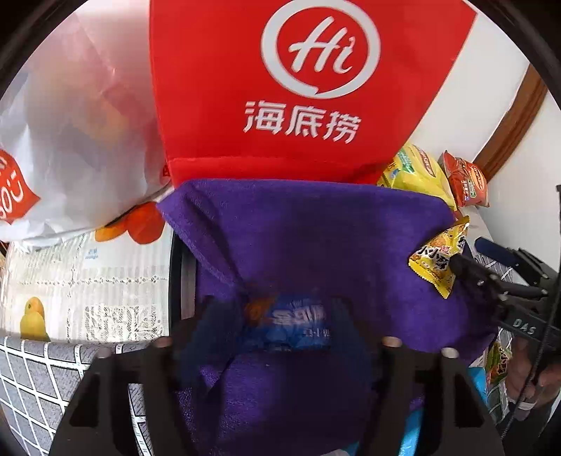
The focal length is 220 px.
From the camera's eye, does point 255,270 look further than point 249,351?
Yes

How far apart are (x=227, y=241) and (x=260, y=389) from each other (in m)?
0.118

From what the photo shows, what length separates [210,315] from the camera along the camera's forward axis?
94 millimetres

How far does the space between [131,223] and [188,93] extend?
0.132 meters

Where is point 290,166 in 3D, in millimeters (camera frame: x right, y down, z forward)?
(13, -70, 185)

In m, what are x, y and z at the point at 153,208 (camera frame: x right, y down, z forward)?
(-0.123, -0.035, 0.189)

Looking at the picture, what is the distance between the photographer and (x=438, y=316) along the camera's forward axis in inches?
6.86

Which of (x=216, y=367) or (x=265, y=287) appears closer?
(x=216, y=367)

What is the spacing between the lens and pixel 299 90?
12.5 centimetres

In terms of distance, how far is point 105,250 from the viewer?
155 millimetres

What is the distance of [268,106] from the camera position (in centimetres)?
13.4

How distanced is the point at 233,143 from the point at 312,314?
0.144m

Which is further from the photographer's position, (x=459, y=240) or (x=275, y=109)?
(x=459, y=240)

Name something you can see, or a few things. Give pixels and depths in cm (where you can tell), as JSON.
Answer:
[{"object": "purple cloth", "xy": [316, 228], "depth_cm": 20.0}, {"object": "white plastic bag", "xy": [70, 123]}, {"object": "yellow packet", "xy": [440, 256], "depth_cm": 18.2}, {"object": "small blue snack packet", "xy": [298, 326], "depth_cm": 13.8}]

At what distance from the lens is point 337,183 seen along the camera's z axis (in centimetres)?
19.7

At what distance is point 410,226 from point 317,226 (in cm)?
12.7

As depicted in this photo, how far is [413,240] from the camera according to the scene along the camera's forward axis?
8.65 inches

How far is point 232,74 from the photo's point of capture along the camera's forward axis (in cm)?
10.7
